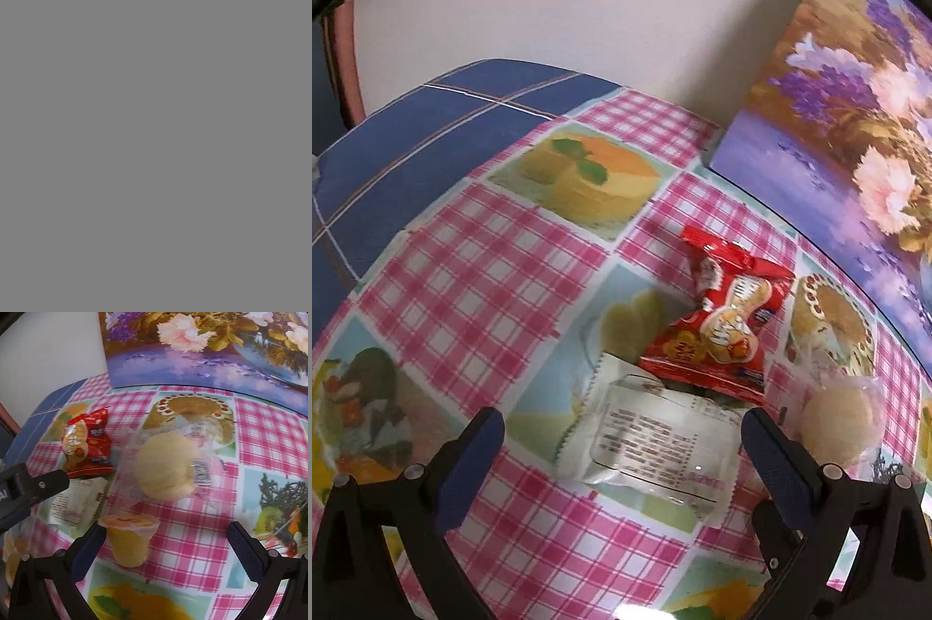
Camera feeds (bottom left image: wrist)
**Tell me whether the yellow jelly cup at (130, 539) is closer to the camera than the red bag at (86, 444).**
Yes.

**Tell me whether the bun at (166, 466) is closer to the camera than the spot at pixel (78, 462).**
Yes.

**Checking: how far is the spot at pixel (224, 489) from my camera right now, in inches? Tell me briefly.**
The depth of the spot at pixel (224, 489) is 4.8in.

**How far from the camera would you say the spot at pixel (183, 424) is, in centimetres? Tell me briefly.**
From the viewpoint of this photo, the spot at pixel (183, 424) is 17.2cm away.

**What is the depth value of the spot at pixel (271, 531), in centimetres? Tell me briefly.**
Relative to the camera, the spot at pixel (271, 531) sits at a depth of 9.0cm.

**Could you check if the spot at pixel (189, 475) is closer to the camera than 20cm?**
Yes.

